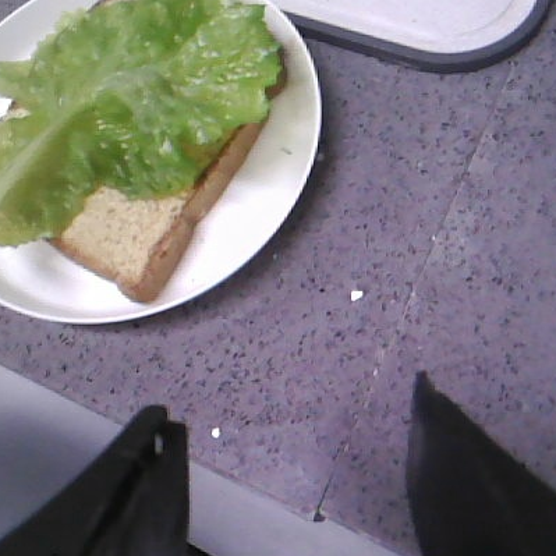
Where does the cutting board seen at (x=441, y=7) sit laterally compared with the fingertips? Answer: Right by 7.0 cm.
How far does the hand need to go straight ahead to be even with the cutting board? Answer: 24.5 cm.
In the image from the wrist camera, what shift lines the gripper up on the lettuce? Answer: Left by 6.4 cm / up by 3.6 cm.
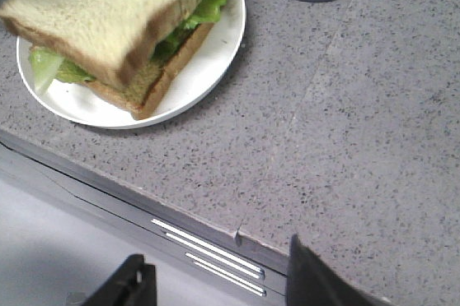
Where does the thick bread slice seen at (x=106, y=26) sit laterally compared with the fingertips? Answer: Left by 7.0 cm.
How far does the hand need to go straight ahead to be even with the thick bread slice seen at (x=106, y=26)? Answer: 17.4 cm.
